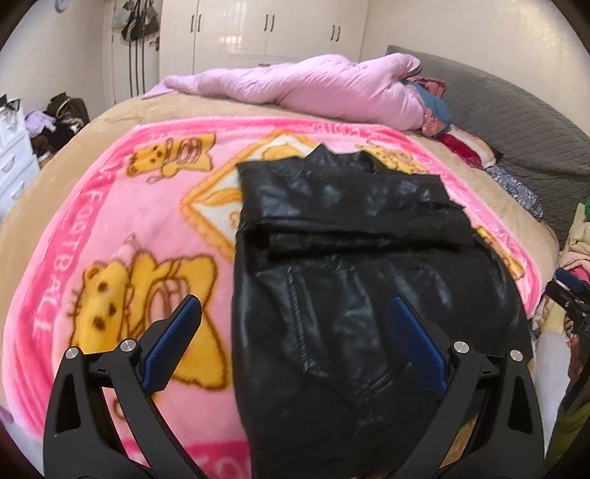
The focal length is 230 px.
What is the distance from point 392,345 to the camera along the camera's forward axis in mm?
204

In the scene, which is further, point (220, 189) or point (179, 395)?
point (220, 189)

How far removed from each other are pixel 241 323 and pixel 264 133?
0.53 m

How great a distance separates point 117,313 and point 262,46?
2778 mm

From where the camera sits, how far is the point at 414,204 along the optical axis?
364mm

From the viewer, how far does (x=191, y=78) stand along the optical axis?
1.08 meters

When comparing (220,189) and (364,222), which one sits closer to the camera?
(364,222)

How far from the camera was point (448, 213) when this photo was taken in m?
0.35

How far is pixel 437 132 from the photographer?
0.99 meters

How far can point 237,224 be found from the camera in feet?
1.08

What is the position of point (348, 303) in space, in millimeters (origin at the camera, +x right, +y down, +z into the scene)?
(57, 68, 235)

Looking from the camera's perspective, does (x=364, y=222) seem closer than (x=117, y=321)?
No

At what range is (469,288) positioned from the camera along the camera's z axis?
258 mm

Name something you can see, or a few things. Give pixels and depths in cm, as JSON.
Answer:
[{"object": "pink cartoon blanket", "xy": [107, 228], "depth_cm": 27.1}, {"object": "black leather jacket", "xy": [350, 266], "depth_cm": 27.8}]

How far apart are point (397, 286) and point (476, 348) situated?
5.68 inches

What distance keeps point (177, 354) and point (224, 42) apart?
9.146ft

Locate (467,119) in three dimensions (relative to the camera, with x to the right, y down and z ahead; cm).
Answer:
(113.5, -78.2, 104.7)

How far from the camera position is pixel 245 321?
0.655 ft
